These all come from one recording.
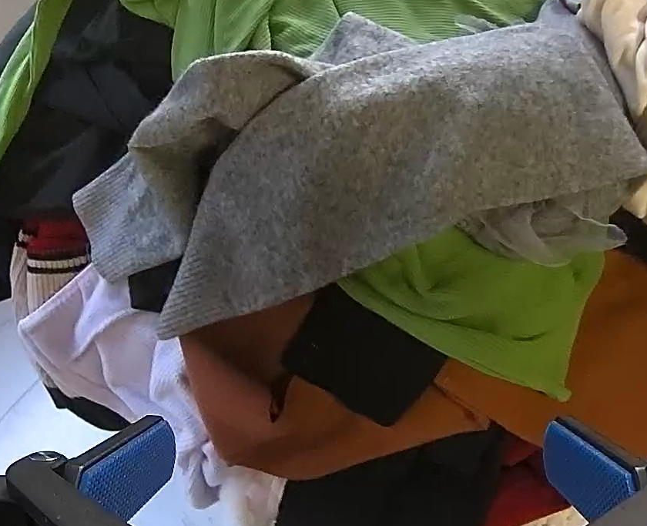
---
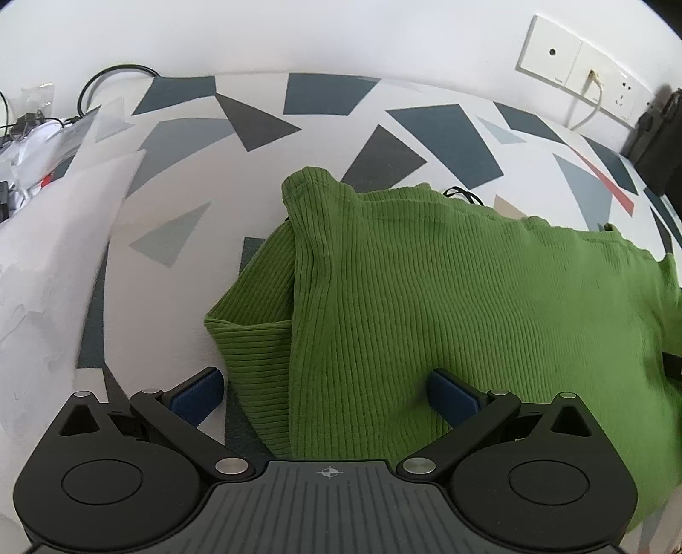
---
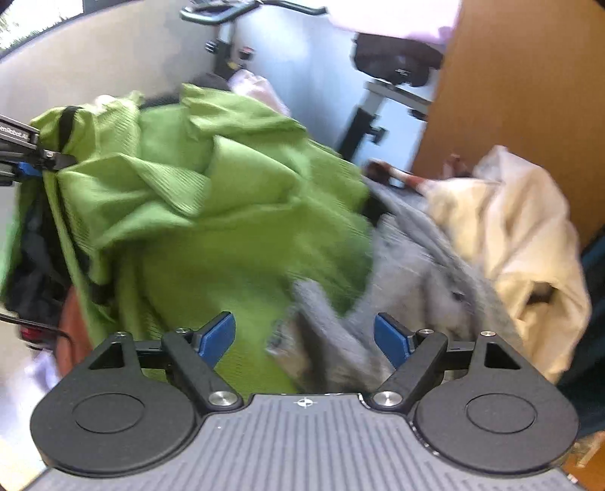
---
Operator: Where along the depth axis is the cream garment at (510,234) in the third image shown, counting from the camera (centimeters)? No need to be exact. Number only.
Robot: 17
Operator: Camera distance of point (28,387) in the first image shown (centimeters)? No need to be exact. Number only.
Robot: 102
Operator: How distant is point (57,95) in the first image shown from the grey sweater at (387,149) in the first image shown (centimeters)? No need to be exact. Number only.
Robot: 31
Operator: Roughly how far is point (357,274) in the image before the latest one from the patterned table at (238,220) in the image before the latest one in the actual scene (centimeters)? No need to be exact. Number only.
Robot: 10
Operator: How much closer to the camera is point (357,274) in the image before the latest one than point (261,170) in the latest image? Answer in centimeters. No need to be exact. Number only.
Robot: 4
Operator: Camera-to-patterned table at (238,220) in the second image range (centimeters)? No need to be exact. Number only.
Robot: 20
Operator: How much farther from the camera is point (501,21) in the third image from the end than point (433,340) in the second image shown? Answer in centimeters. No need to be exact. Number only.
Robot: 27
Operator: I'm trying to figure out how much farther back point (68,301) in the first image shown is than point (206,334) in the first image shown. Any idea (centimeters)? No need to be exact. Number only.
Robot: 8
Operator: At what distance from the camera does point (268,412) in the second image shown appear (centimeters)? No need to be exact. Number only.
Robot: 13
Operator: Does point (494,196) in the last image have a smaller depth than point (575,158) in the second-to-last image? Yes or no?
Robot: yes
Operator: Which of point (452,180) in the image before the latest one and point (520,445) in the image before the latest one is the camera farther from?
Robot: point (452,180) in the image before the latest one
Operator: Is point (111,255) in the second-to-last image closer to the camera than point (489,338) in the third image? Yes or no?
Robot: no
